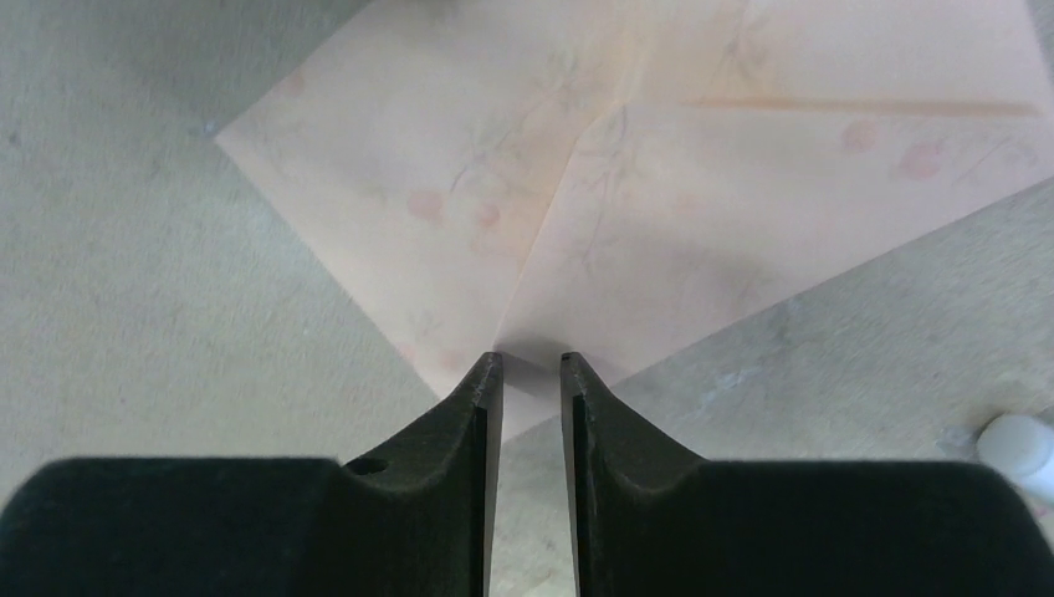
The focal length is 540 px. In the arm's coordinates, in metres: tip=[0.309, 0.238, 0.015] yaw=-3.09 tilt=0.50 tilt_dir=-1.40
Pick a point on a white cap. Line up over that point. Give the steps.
White cap: pixel (1016, 444)
Spot straight below the gripper: (532, 387)
Offset right in the picture ≈ 0.131 m
Offset up in the picture ≈ -0.009 m
Picture right, in the arm's axes = (cos(yaw), sin(yaw)) = (cos(-3.09), sin(-3.09)) = (-0.999, -0.052)
Picture up, in the arm's axes = (-sin(yaw), cos(yaw)) = (0.052, -0.999)
Move = offset right · picture right + offset up · picture up = 0.131 · (-0.999, -0.052) + (-0.009) · (0.052, -0.999) = (-0.131, 0.002) m
Goal = tip + move = (0.309, 0.238) + (-0.131, 0.002) = (0.178, 0.240) m
Length of the move = √((-0.131)² + 0.002²) = 0.131 m
Already lined up (within 0.02 m)? 0.131 ≥ 0.02, so no
